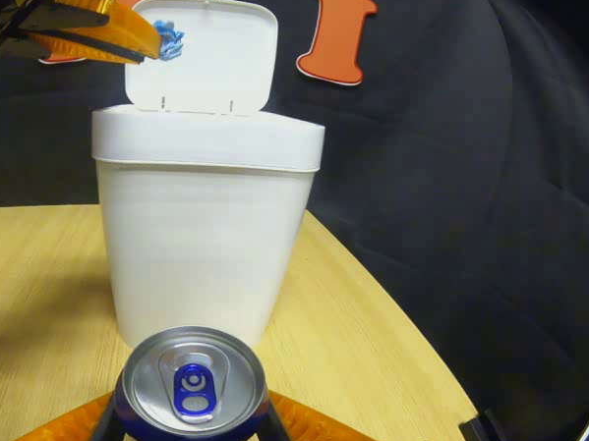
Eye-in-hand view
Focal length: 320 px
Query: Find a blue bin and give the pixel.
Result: The camera can't see the blue bin from here.
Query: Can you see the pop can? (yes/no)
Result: yes
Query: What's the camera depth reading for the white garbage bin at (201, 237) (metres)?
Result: 0.233 m
